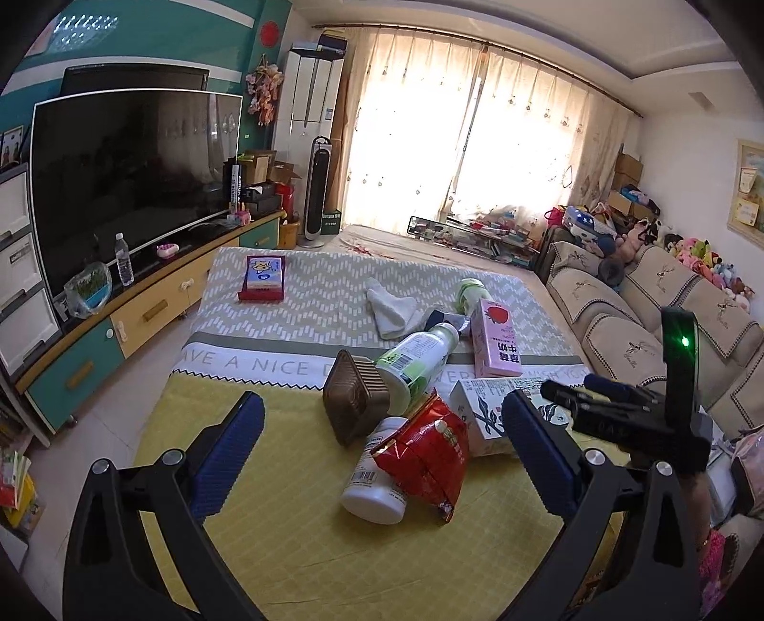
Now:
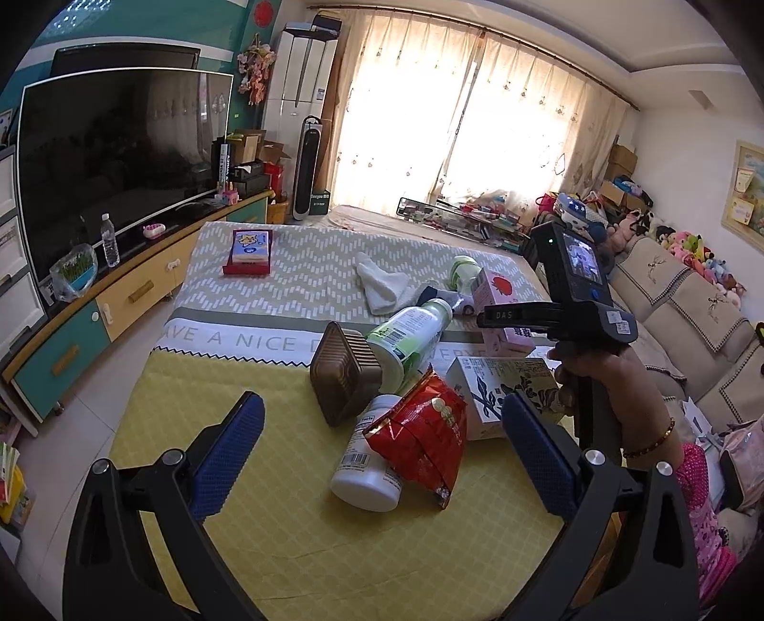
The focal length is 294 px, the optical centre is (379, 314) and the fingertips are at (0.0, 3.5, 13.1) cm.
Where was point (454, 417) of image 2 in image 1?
[456, 437]
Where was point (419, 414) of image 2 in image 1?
[423, 435]
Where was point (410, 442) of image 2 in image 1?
[414, 461]
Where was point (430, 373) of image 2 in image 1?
[434, 397]
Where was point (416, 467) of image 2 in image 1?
[420, 484]
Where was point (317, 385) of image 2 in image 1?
[330, 407]
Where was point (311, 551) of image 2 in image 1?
[321, 560]
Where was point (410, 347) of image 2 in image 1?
[417, 371]
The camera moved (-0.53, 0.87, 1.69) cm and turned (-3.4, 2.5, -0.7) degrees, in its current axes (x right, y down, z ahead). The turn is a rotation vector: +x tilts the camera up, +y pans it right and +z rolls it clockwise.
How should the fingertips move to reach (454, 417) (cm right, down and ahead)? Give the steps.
Same point in image 1: (456, 437)
Lens distortion: small
Without the rotation = (456, 437) rotated by (3.4, -2.5, 0.7) degrees = (440, 417)
Disparity in x = 440 − 454 = -14 px
Pixels from centre = 440 − 379 = 61 px
Depth = (focal length × move right − pixels from centre × move ahead) ÷ disparity = (294 × (-0.53) − 61 × 1.69) ÷ (-14) = (-155.82 − 103.09) ÷ (-14) = -258.91 ÷ (-14) = 18.5 cm
Right of the camera ≈ 5.1 cm
Down from the camera ≈ 6.9 cm
From the fingertips = (right, down, depth) − fingertips = (5.1, 6.9, 18.5) − (0.0, 3.5, 13.1) = (5.1, 3.4, 5.4) cm
Would the fingertips close on that exact spot? no
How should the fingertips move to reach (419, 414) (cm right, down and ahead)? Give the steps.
Same point in image 1: (423, 435)
Lens distortion: small
Without the rotation = (423, 435) rotated by (3.4, -2.5, 0.7) degrees = (408, 415)
Disparity in x = 408 − 419 = -11 px
Pixels from centre = 408 − 379 = 29 px
Depth = (focal length × move right − pixels from centre × move ahead) ÷ disparity = (294 × (-0.53) − 29 × 1.69) ÷ (-11) = (-155.82 − 49.01) ÷ (-11) = -204.83 ÷ (-11) = 18.6 cm
Right of the camera ≈ 2.7 cm
Down from the camera ≈ 6.6 cm
From the fingertips = (right, down, depth) − fingertips = (2.7, 6.6, 18.6) − (0.0, 3.5, 13.1) = (2.7, 3.1, 5.5) cm
Would the fingertips close on that exact spot? no
